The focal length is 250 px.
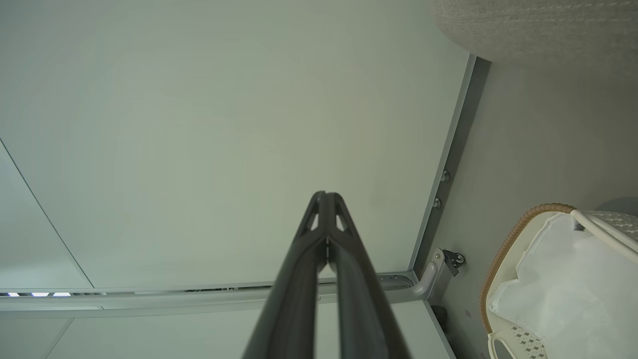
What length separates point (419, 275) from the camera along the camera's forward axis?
0.95 metres

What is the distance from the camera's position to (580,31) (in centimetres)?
14.5

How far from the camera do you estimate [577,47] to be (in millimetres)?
156

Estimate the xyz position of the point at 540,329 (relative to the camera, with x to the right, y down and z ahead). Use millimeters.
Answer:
(393, 269, 413)

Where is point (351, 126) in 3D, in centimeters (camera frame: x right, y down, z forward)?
(8.7, -13.7, 64.3)

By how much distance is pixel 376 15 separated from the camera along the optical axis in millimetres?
526

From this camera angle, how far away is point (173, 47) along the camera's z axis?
0.52m

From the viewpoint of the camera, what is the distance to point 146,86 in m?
0.55

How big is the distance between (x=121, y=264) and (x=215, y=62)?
74.9cm

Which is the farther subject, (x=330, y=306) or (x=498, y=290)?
(x=330, y=306)

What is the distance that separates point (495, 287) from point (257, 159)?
59.9 centimetres

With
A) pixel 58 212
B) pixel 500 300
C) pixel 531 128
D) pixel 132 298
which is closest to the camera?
pixel 500 300

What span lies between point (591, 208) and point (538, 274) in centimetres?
14.4

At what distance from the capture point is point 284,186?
0.72m

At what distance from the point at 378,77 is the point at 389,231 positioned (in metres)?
0.50

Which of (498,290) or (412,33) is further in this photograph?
(412,33)

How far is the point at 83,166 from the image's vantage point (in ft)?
2.05
